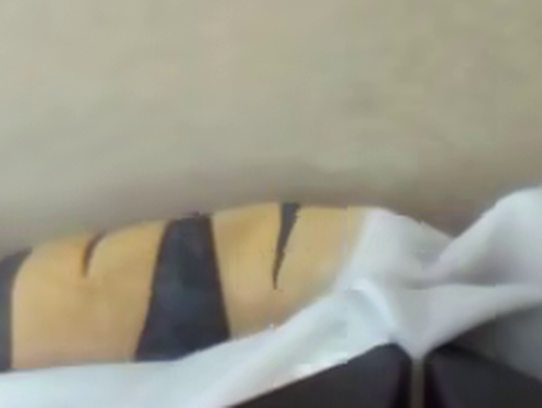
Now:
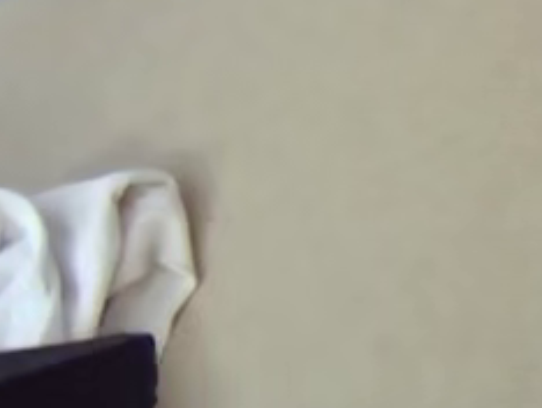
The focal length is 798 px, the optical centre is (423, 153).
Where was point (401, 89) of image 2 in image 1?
[184, 136]
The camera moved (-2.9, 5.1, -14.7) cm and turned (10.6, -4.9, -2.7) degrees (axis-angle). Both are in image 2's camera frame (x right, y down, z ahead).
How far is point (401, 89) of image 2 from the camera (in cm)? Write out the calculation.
In image 1: (184, 136)
Lens distortion: too large to triangulate
Estimated depth ≈ 31.5 cm
